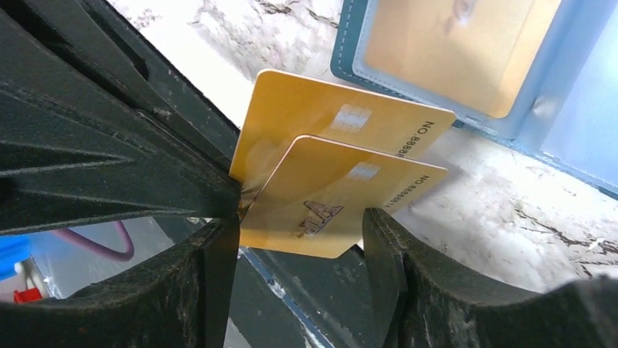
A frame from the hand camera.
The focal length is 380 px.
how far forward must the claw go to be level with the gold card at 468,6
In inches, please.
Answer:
1.1 in
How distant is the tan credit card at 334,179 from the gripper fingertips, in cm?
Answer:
3.1 cm
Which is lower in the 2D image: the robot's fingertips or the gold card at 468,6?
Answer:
The robot's fingertips
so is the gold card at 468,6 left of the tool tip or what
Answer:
No
